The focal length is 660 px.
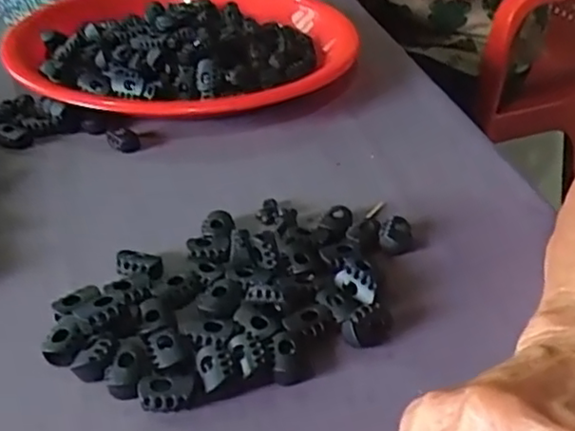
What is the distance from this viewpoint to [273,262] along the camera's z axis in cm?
31.6

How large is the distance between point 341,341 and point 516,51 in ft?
2.022

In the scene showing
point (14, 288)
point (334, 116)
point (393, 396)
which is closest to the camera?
point (393, 396)

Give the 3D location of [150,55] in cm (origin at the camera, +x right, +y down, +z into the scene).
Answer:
(-9.0, -10.5, 44.6)

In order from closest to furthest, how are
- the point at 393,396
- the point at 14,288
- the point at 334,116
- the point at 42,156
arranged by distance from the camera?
the point at 393,396 → the point at 14,288 → the point at 42,156 → the point at 334,116

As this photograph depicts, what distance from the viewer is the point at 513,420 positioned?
0.515 feet

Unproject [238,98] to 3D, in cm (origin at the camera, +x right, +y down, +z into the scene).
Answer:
(-3.1, -7.4, 42.4)

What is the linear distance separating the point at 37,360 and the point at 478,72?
24.98 inches

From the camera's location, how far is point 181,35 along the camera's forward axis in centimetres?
46.1

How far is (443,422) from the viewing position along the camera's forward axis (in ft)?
0.575

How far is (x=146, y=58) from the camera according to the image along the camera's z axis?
0.448 m

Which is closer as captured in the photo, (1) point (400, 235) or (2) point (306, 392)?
(2) point (306, 392)

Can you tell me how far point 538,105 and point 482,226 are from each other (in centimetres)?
62.0

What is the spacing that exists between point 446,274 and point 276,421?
0.123 meters

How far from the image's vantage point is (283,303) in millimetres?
293

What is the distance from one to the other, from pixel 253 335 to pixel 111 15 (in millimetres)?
373

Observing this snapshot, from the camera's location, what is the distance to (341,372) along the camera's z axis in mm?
274

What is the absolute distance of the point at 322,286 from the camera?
30.6 centimetres

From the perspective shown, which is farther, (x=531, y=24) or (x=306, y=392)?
(x=531, y=24)

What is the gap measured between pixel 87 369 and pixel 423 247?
0.576 feet

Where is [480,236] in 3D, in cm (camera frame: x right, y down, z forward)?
(10.4, 1.2, 35.2)

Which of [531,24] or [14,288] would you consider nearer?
[14,288]

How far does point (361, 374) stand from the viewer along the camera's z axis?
0.273 m
